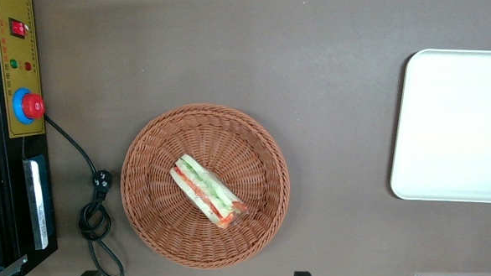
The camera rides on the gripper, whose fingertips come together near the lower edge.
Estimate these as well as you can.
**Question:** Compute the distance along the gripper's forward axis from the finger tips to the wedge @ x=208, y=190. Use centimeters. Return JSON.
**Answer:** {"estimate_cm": 34.9}

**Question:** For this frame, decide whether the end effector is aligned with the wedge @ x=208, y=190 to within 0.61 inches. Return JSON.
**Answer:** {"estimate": false}

